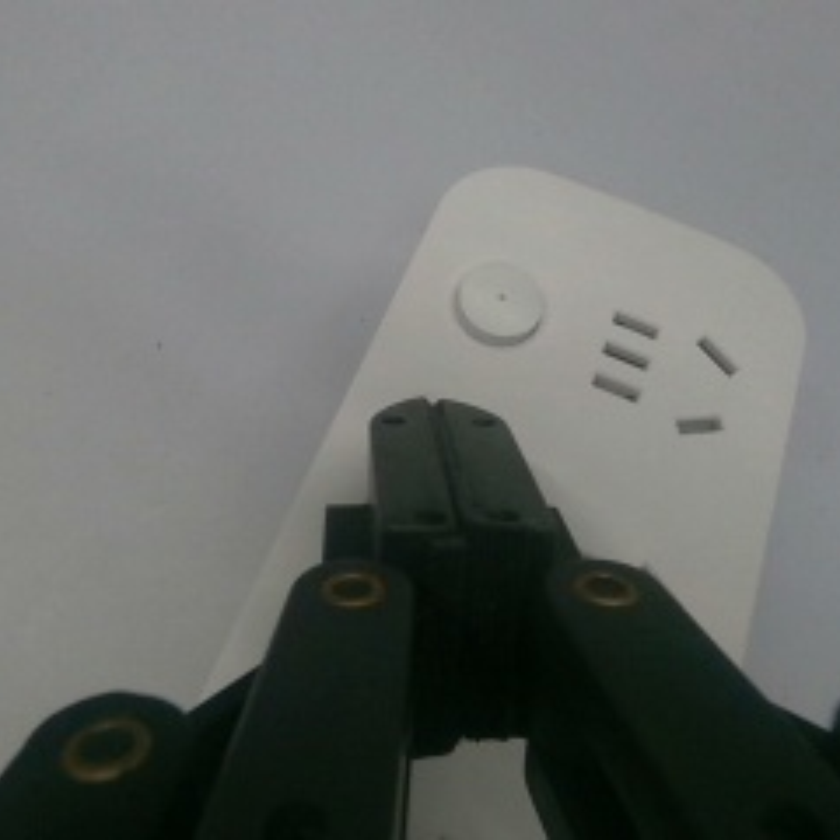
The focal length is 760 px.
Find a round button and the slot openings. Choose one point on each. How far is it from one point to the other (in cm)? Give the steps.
Round button: pixel (498, 302), depth: about 12.4 cm
Slot openings: pixel (628, 355), depth: about 12.4 cm
Difference in the image plane: about 2.3 cm
Depth difference = 12.4 - 12.4 = 0.0 cm
Total distance = sqrt(difference in the image plane^2 + depth difference^2) = sqrt(2.3^2 + 0.0^2) = 2.3 cm
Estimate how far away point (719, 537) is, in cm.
11.3
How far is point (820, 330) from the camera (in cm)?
17.0
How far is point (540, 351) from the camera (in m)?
0.12
